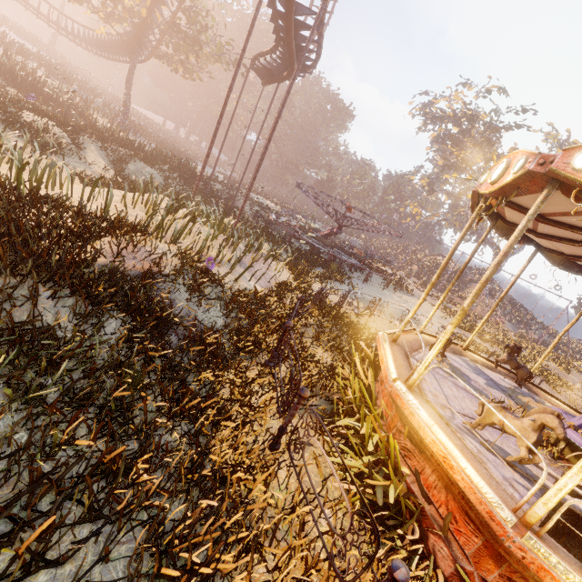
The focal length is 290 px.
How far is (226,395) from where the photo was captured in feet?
17.2

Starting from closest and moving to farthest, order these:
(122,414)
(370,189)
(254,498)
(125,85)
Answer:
(122,414) → (254,498) → (125,85) → (370,189)

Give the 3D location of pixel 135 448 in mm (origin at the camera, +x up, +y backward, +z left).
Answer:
(-1809, -3336, 1777)

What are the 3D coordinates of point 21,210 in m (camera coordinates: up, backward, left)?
(1.45, -5.25, 4.86)

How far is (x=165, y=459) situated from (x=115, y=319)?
250 cm

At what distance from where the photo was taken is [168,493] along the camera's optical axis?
2965mm

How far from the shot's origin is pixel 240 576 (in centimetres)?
233

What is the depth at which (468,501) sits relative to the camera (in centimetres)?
326

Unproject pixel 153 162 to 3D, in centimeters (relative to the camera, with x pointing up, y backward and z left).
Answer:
(839, -1898, 899)

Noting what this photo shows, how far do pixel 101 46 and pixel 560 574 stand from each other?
4454 cm

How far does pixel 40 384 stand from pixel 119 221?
498 centimetres

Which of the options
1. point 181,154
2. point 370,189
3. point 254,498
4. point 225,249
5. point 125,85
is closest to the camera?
point 254,498

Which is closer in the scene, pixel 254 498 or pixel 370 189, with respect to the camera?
pixel 254 498

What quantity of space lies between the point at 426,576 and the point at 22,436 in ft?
15.1

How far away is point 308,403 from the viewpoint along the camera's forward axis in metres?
5.66

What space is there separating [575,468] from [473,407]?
2.76 metres

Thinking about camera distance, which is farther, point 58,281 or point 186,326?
point 186,326

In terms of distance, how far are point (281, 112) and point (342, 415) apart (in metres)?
11.3

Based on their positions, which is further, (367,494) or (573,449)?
(573,449)

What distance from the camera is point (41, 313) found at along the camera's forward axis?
3.51m

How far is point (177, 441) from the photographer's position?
12.5 ft

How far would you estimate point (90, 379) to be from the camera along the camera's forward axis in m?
3.61

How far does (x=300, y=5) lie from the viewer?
10656 mm
